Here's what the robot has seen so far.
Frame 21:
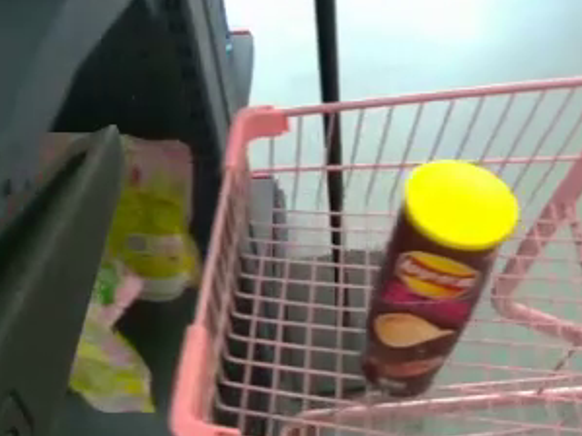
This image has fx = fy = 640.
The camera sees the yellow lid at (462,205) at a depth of 34.0 centimetres.
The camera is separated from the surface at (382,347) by 42.8 centimetres.
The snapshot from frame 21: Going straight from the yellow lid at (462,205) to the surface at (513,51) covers 143.6 centimetres.
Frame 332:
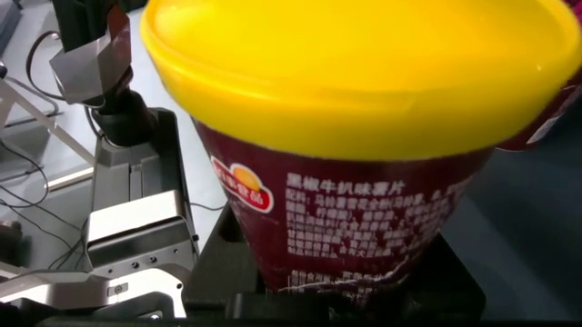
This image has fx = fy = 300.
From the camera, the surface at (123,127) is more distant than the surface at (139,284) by 9.9 centimetres.
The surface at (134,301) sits 35.6 centimetres from the camera.
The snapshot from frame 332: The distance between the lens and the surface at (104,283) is 36.9 centimetres.
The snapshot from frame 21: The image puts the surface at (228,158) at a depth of 46.7 centimetres.
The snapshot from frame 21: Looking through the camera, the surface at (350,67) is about 162.6 centimetres away.
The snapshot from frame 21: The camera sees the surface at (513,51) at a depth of 161.9 centimetres.
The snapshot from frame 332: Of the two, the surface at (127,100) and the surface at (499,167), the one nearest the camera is the surface at (499,167).
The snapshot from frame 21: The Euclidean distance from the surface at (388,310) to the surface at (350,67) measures 130.7 centimetres.
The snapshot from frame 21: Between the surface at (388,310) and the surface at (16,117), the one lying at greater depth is the surface at (388,310).
